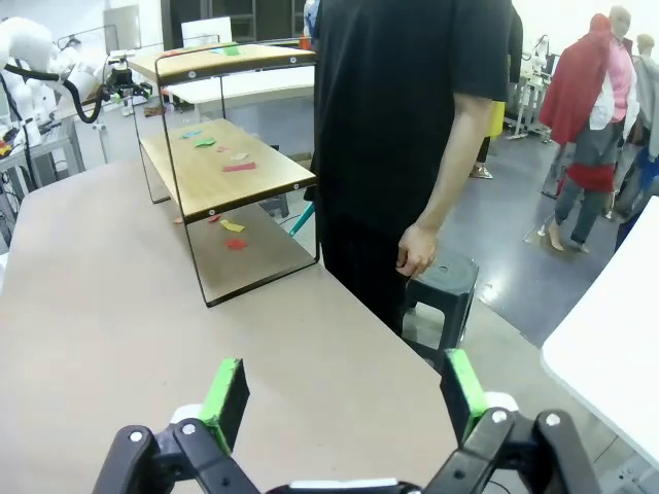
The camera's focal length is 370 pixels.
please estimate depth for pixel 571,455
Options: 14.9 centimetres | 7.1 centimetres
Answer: 7.1 centimetres
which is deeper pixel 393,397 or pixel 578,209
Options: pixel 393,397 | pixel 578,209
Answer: pixel 578,209
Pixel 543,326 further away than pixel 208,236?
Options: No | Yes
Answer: Yes
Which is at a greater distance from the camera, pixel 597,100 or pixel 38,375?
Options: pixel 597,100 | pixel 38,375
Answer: pixel 597,100
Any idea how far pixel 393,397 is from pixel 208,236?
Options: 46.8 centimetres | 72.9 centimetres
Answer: 46.8 centimetres
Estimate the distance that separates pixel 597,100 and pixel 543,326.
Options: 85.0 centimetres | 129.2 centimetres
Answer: 129.2 centimetres
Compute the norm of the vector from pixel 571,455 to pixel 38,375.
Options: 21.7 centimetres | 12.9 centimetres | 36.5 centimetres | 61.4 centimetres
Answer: 61.4 centimetres
